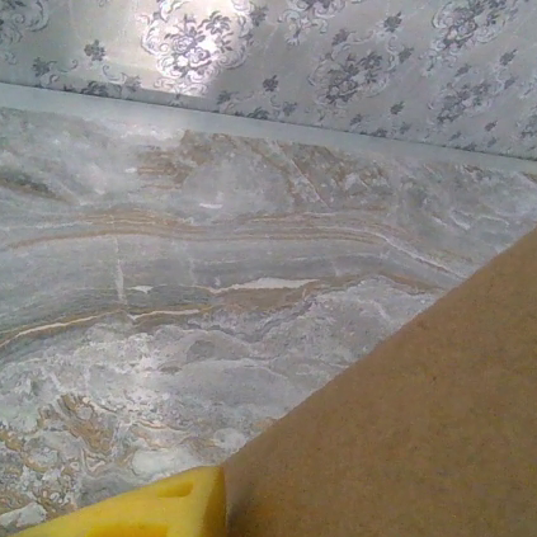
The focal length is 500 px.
Distance from the claw tips to the brown cardboard box at 476,469 is estimated at 2 in.
